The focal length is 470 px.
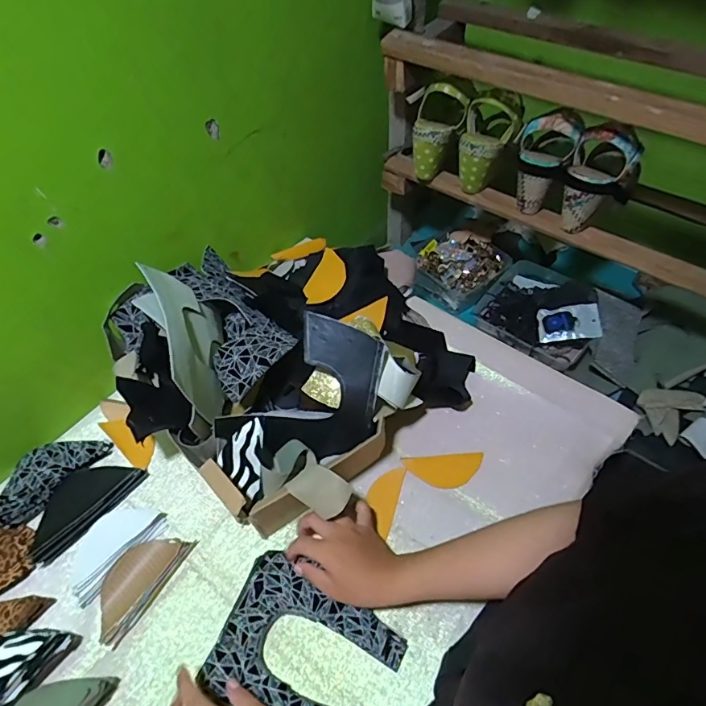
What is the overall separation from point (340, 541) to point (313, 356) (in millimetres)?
204

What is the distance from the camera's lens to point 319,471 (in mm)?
516

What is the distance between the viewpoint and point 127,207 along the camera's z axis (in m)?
0.570

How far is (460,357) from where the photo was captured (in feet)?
2.294

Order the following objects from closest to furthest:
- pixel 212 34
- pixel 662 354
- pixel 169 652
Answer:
pixel 169 652
pixel 212 34
pixel 662 354

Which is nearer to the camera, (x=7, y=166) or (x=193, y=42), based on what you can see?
(x=7, y=166)

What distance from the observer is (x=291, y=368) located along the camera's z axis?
2.058 ft

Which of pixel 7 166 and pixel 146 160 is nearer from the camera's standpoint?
pixel 7 166

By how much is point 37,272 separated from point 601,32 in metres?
0.750

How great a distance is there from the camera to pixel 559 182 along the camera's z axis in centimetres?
67.2

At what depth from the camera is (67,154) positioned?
0.489 meters

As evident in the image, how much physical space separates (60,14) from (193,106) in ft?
0.560

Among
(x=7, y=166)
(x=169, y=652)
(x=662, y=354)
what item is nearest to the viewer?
(x=7, y=166)

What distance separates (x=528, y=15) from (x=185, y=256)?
1.932 ft

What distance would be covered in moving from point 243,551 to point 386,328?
0.350 m

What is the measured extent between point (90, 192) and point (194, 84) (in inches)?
7.30

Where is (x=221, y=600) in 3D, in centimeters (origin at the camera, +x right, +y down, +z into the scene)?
(-15.1, 28.4, 54.6)

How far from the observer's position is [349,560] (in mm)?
502

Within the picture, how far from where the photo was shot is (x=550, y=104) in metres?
0.633

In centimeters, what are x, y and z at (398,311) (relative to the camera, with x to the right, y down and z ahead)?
(6.8, -6.2, 70.4)

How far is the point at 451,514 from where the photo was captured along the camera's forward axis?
0.587 metres

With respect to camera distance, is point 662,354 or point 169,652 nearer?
point 169,652

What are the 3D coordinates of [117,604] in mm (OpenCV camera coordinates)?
(-261, 278, 526)
